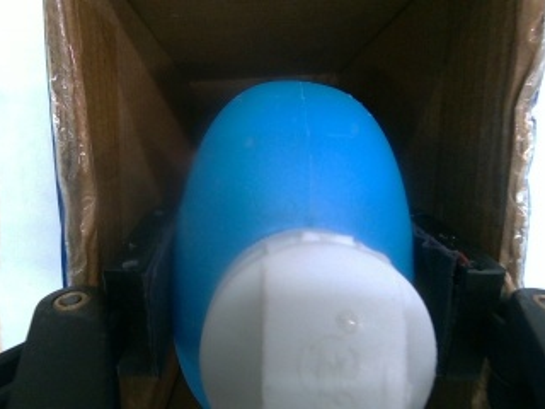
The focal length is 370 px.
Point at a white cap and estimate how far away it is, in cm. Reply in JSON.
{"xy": [317, 338], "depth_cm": 5.5}
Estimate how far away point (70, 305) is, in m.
0.065
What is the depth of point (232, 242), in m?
0.070
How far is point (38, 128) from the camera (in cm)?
24.4
